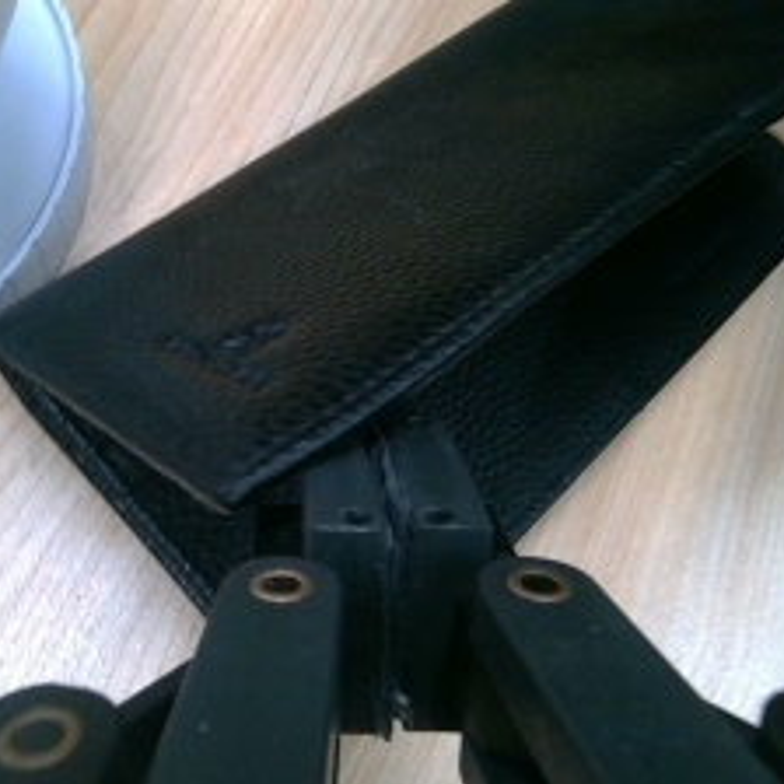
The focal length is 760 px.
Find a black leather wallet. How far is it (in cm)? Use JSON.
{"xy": [474, 260], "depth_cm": 10.3}
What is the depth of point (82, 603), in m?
0.14
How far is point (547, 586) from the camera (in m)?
0.07
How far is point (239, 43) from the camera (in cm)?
20.3
